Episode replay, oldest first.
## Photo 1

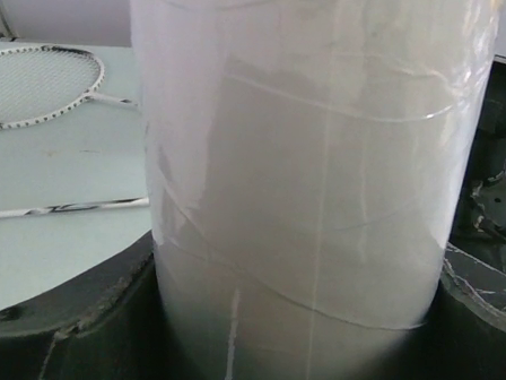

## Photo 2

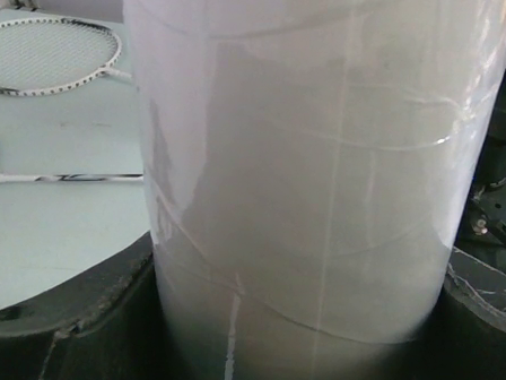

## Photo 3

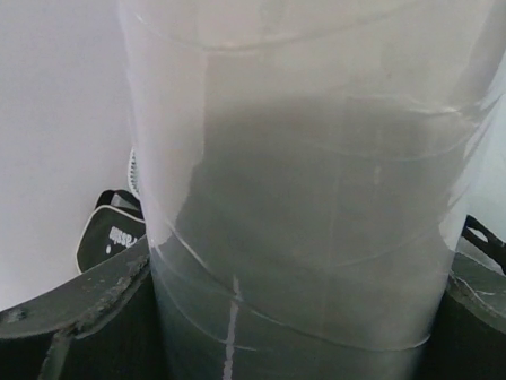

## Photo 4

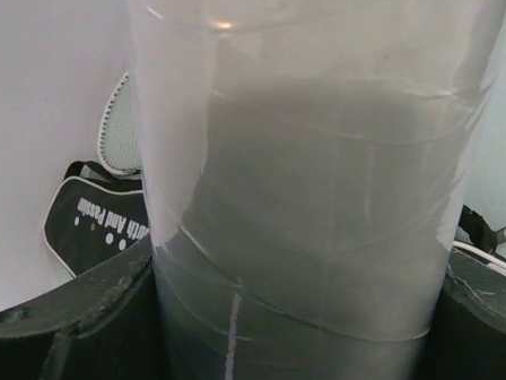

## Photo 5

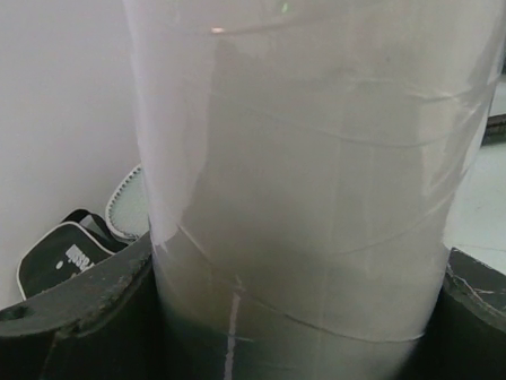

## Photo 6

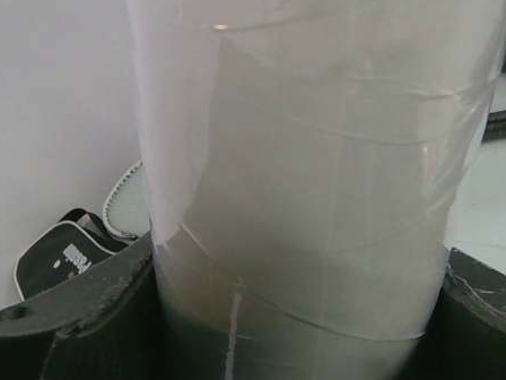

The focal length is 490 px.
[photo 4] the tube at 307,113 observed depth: 0.057 meters.
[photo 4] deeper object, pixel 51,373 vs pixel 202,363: Pixel 202,363.
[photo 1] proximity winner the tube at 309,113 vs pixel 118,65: The tube at 309,113.
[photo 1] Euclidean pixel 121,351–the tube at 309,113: 0.049 meters.
